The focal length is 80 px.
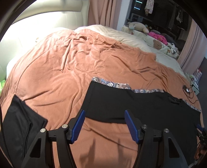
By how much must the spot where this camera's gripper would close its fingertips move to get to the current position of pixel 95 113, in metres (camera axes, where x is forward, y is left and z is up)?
(0.120, 0.028, -0.045)

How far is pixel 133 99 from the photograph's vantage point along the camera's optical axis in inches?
12.35

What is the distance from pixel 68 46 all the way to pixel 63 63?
129 mm

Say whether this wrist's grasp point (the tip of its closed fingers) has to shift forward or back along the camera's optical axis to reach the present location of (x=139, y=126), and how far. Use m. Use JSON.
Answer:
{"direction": "back", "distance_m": 0.060}

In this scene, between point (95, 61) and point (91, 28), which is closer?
point (95, 61)

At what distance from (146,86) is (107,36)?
0.629 m

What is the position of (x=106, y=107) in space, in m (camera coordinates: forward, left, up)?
(0.274, -0.010, -0.061)

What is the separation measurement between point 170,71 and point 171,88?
0.290 metres

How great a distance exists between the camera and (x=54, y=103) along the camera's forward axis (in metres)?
0.248

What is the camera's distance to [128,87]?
0.354 metres

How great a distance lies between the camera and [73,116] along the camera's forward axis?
237mm

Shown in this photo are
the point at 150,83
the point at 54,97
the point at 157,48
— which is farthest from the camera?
the point at 157,48

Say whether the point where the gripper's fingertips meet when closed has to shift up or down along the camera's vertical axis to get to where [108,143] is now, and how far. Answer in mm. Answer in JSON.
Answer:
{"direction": "down", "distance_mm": 124}

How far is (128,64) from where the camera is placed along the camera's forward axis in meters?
0.444

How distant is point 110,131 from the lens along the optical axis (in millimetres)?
221

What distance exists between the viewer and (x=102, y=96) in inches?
11.82

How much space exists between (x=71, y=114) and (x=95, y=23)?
1465 mm

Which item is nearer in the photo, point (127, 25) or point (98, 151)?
point (98, 151)

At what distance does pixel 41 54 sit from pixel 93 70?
0.299m

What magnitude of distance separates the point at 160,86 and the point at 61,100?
52.2 centimetres

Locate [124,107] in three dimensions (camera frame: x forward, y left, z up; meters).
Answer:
(0.282, -0.076, -0.068)

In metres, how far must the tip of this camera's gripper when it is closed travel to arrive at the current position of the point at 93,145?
0.140

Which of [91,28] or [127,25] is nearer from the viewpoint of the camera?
[91,28]

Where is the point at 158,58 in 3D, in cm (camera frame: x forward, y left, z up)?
(71.4, -62.9, 36.4)

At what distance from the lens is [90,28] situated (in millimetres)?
705

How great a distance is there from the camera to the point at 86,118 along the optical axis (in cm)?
24.0

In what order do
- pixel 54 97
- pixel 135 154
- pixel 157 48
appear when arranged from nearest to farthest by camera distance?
pixel 135 154
pixel 54 97
pixel 157 48
